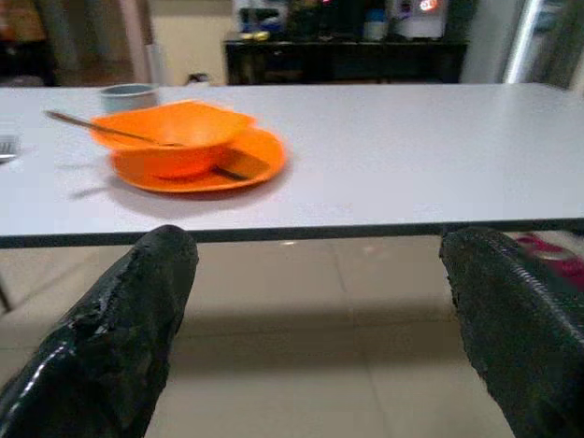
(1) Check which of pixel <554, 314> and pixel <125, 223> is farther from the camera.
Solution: Pixel <125, 223>.
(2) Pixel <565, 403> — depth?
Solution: 0.061 m.
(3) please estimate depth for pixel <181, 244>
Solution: 0.091 m.
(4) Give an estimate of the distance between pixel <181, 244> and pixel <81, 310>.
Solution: 0.032 m.
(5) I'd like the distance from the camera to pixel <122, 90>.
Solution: 0.551 m.
